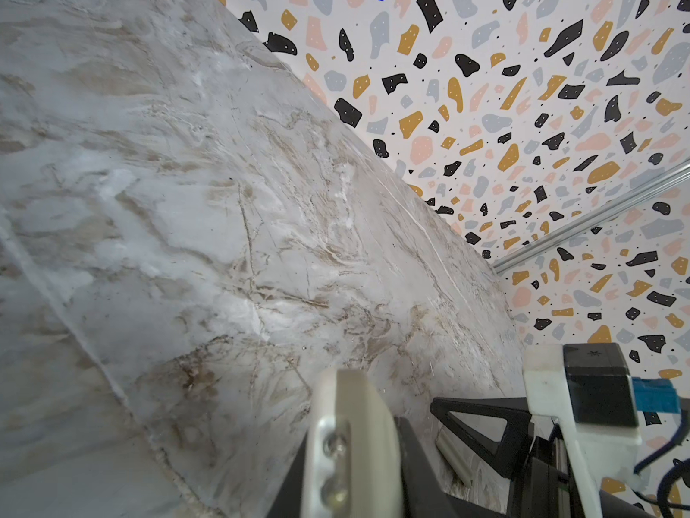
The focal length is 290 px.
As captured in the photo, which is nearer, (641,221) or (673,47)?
(673,47)

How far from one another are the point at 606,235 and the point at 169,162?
0.985 m

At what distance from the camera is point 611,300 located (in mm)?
693

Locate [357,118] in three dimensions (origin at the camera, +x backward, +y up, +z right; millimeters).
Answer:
(-586, 259, 27)

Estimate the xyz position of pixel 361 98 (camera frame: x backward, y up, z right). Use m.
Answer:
(-0.559, 0.281, 0.032)

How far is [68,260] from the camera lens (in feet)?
0.549

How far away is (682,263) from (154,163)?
99.9cm

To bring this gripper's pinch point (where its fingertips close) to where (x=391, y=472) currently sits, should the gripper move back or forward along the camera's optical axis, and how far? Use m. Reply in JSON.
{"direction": "back", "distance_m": 0.029}

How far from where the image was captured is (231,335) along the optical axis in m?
0.211

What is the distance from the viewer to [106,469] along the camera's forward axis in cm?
13.8

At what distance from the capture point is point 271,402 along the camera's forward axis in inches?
8.18

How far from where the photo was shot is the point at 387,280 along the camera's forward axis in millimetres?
398

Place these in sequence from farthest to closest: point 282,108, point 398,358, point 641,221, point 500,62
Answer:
point 641,221, point 500,62, point 282,108, point 398,358

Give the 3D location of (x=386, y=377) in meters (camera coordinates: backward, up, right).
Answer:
(-0.305, -0.120, 0.045)

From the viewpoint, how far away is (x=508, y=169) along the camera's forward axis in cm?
67.7

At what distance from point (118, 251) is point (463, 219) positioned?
76.7cm

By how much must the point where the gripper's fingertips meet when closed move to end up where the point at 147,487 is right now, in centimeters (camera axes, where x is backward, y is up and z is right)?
(-5.3, -5.2, -10.2)

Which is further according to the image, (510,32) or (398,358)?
(510,32)

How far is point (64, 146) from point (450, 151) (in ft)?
2.056

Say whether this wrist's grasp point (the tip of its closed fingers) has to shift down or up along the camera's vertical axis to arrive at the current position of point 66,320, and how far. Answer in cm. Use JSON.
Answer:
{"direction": "up", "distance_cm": 2.5}

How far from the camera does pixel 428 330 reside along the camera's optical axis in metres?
0.414

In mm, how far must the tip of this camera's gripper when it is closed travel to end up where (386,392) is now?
220

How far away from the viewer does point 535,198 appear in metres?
0.742

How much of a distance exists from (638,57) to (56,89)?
80.6cm

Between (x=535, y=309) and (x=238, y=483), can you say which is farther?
(x=535, y=309)

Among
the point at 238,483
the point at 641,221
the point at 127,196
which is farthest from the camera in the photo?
the point at 641,221

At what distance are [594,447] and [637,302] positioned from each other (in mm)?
767
